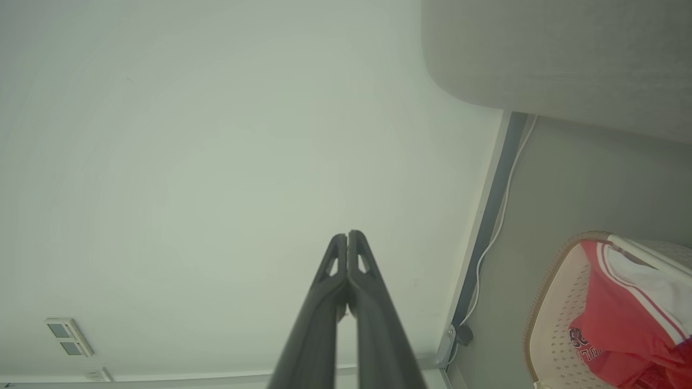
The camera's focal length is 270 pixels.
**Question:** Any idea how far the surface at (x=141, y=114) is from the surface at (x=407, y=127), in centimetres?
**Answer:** ~58.2 centimeters.

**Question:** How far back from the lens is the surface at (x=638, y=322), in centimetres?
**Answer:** ~32.2 centimeters.

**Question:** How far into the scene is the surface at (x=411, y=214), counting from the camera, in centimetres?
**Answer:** ~75.3 centimeters.

